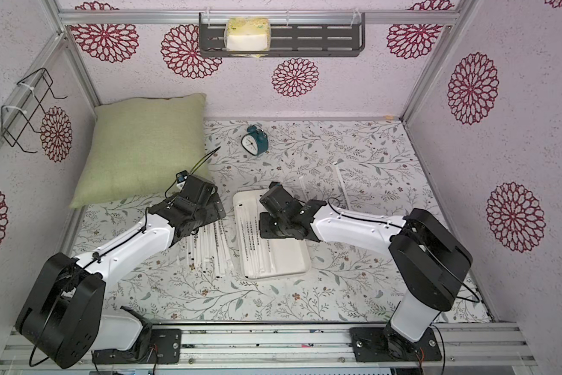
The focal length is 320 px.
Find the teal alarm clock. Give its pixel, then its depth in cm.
(255, 140), 108.1 cm
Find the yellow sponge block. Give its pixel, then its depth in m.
(248, 35), 0.922 m
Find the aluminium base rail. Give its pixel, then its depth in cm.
(468, 345), 77.2 cm
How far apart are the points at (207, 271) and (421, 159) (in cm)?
87.8
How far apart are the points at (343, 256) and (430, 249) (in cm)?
41.0
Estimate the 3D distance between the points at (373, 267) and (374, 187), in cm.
27.5
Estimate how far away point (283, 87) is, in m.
1.192
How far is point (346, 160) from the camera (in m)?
1.122
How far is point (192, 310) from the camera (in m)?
0.810
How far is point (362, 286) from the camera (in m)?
0.848
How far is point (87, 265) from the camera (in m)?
0.456
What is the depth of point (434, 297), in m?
0.479
